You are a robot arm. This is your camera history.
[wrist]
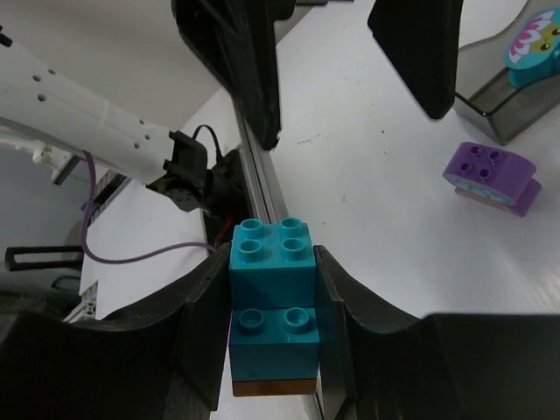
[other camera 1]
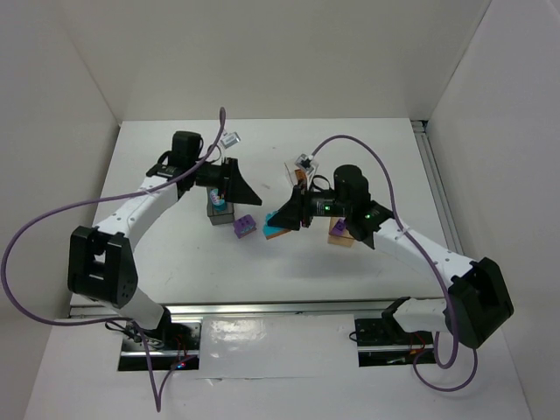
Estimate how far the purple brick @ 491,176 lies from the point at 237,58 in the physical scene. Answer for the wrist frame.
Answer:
Looks like 9 inches.
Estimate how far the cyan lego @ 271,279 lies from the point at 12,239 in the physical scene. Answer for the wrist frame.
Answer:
I get 107 inches.
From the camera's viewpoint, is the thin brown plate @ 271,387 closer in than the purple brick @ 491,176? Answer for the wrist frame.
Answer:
yes
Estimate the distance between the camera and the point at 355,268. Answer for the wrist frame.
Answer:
About 15 inches.
